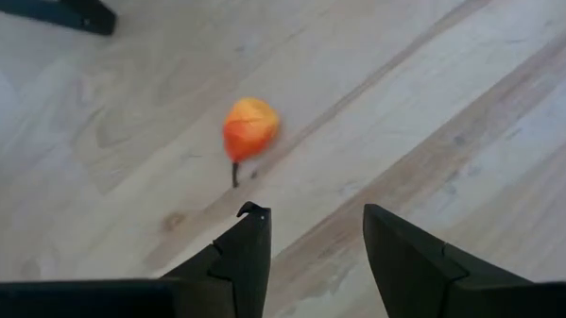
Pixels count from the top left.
Question: How far apart are the surface at 152,163 and the surface at 19,119 in real space, point to point?
Answer: 0.105 metres

Question: Is the surface at 152,163 more distant from the camera than 0.1 metres? Answer yes or no.
Answer: yes

Question: what is distance of the surface at 19,119 to the camera
Answer: 0.213 metres

Question: Say whether the surface at 99,57 is located less than 0.5 metres from the camera that shot this. Answer yes or no.
Answer: yes

Question: what is distance of the surface at 460,59 to the camera
Answer: 0.172 metres

Question: Depth reading at the surface at 104,248?
Answer: 0.199 metres

